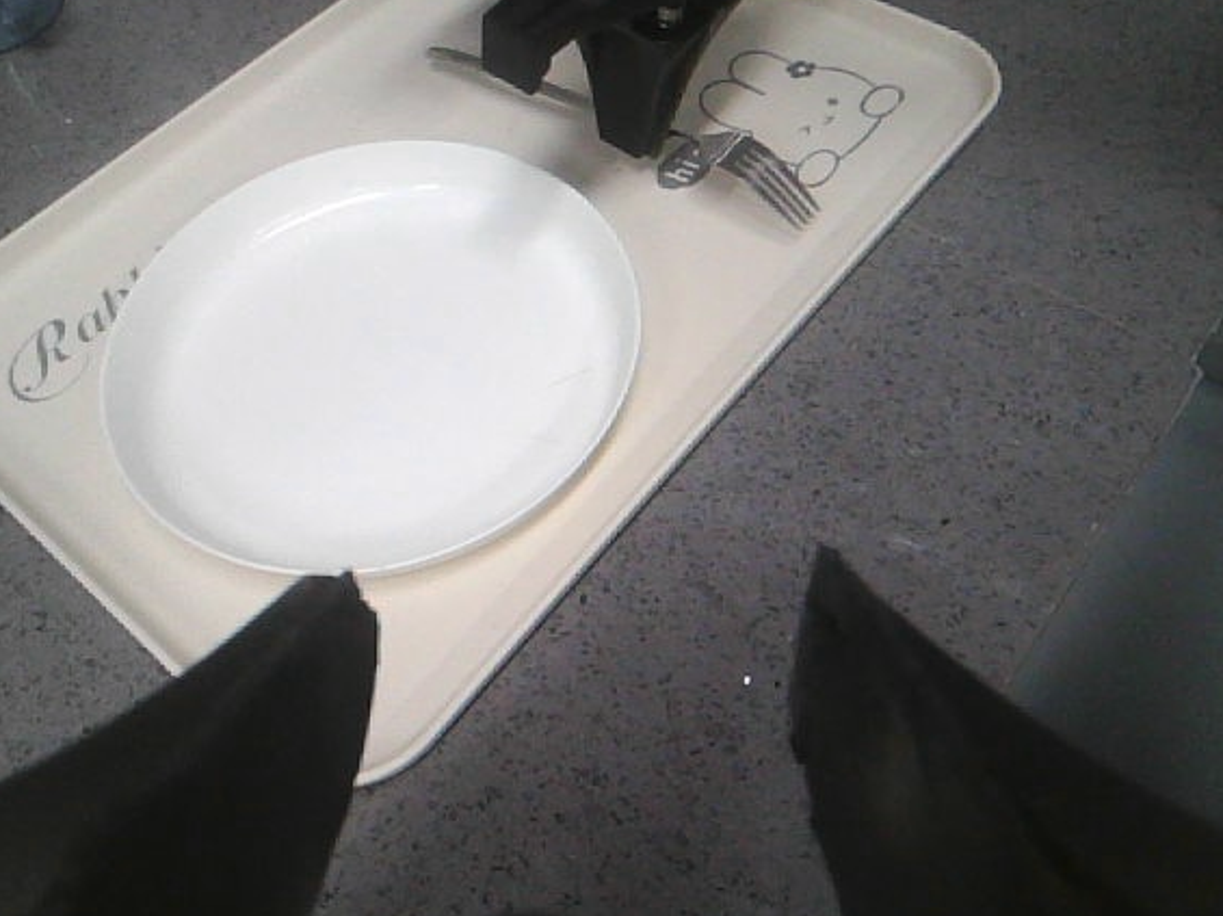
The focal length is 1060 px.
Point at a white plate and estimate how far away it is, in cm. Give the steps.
Location: (369, 360)
Edges: (107, 357), (635, 357)
Size in pixels = 635 - 107 = 528 px
Physical size: about 18.1 cm
Depth = focal length * physical size / size in pixels = 1060 * 18.1 / 528 = 36.3 cm
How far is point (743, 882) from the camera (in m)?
0.278
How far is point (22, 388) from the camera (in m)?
0.384
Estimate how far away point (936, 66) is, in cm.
44.1
